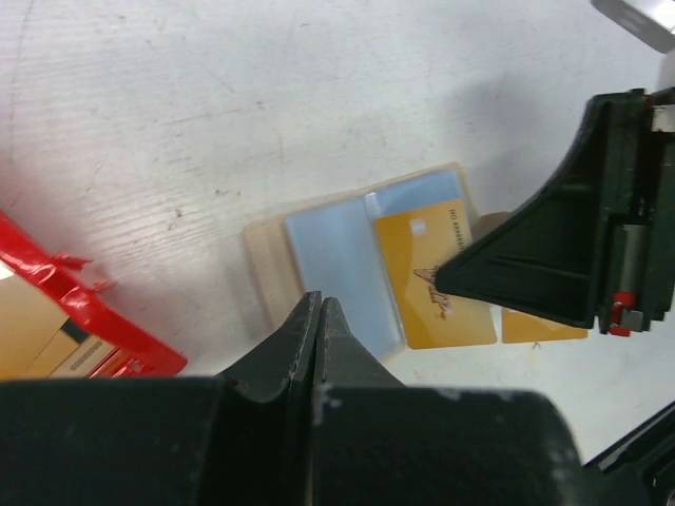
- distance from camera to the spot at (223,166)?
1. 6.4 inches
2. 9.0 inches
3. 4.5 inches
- 2.
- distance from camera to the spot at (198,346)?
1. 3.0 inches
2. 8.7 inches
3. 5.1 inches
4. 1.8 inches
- 2.
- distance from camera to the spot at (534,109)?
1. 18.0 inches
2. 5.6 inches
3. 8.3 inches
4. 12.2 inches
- 4.
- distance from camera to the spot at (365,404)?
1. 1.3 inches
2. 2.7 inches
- 1.
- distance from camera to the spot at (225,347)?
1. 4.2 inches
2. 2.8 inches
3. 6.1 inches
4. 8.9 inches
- 4.
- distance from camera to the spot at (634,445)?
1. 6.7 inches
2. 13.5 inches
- 2.
